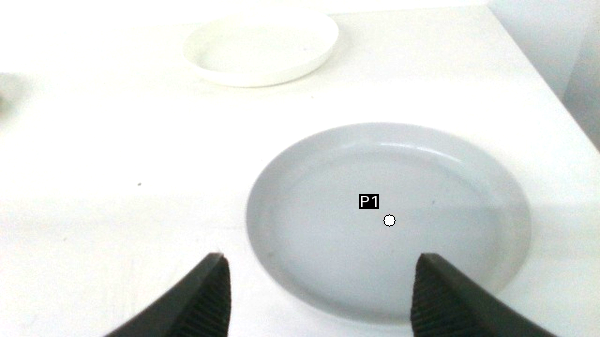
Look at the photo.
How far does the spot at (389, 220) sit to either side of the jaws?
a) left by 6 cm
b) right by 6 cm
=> b)
